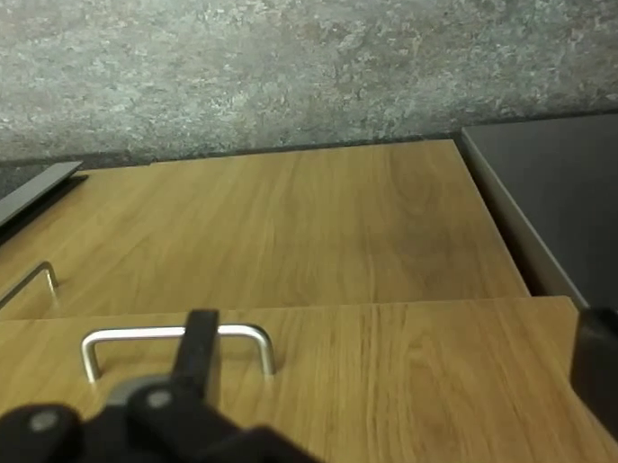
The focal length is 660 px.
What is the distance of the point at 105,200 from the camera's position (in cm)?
85.3

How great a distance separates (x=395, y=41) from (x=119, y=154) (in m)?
0.496

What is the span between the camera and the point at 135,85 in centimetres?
108.3

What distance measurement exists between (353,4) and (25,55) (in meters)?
0.542

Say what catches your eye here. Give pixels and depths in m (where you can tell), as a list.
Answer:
- satin metal handle (138,334)
- floor (228,41): 1.047 m
- drawer (408,378)

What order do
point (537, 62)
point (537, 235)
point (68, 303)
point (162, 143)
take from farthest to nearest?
point (162, 143)
point (537, 62)
point (68, 303)
point (537, 235)

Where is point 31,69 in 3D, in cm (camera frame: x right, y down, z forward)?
(-46.5, -27.1, 108.2)

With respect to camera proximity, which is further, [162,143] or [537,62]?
[162,143]

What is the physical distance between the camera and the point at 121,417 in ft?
0.370

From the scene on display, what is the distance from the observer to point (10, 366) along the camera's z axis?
0.383 m

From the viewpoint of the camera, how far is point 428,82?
105.1cm

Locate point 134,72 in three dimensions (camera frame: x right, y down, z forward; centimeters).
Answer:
(-28.7, -26.1, 107.4)

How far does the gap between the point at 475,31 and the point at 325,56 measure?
22.7 centimetres

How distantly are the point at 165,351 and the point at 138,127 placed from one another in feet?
2.613

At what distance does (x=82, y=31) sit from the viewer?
1055 mm

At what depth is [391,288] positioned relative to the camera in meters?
0.539

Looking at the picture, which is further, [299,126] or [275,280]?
[299,126]

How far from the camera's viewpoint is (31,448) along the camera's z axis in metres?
0.098
